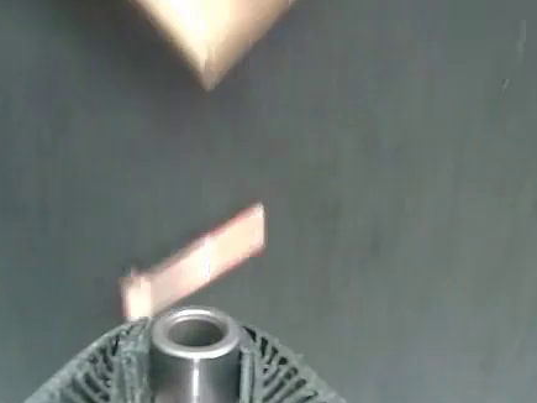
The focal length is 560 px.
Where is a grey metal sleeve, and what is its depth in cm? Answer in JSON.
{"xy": [188, 398], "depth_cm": 11.3}
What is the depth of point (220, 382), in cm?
11.3
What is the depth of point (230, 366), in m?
0.113
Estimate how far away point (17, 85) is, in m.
0.276
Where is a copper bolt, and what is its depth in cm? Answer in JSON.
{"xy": [199, 258], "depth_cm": 27.7}
